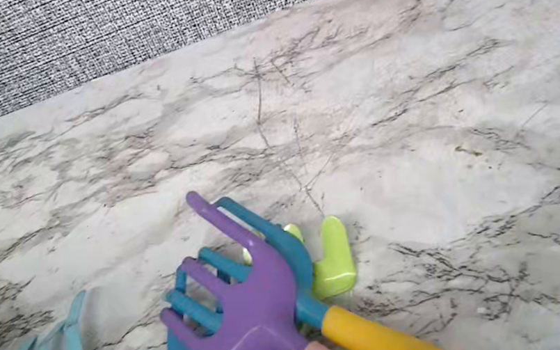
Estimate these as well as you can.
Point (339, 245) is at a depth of 0.298 m.
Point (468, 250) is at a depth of 0.278 m.
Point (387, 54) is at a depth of 0.432 m.
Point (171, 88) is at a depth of 0.537 m.
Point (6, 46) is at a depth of 0.589 m.
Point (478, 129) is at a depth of 0.335 m.
